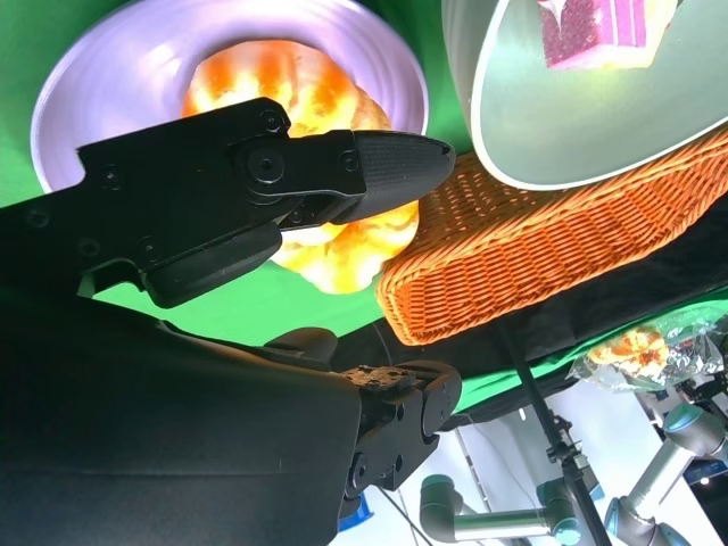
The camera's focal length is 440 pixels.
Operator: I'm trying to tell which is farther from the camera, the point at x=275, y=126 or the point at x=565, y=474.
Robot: point at x=565, y=474
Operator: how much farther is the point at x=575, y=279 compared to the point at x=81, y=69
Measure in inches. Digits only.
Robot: 10.3
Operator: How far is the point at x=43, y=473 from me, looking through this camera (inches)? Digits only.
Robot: 1.8
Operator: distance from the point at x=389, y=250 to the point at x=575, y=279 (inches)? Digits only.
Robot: 9.6
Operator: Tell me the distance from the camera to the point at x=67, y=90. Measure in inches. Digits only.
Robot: 6.7
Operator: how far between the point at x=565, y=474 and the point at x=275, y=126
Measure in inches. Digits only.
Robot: 34.1
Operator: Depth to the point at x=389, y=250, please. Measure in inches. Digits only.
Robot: 11.0
